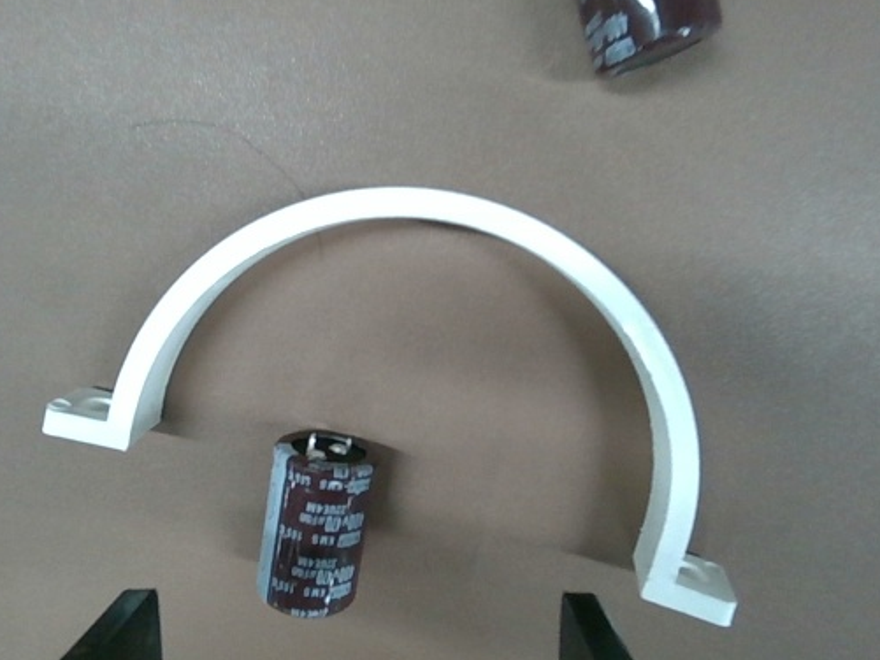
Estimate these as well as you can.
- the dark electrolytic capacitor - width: 28 mm
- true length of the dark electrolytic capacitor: 52 mm
